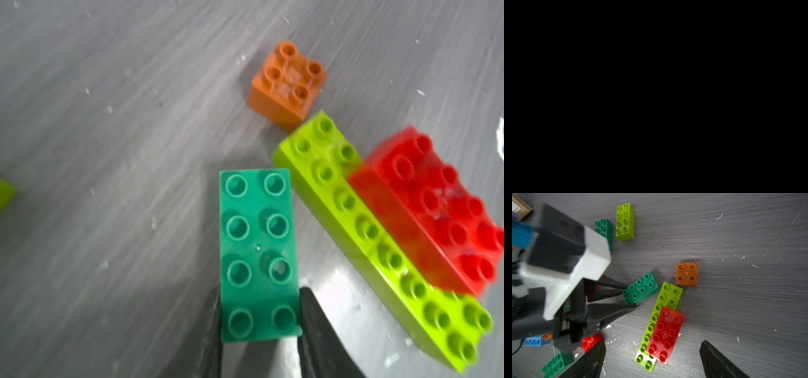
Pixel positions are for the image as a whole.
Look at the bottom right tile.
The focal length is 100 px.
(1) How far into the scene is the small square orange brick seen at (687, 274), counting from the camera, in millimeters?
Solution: roughly 157 mm
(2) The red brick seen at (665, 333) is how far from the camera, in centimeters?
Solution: roughly 13.3 cm
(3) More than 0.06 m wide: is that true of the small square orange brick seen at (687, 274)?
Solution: no
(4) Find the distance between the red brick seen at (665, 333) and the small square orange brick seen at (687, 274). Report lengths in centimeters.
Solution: roughly 8.5 cm
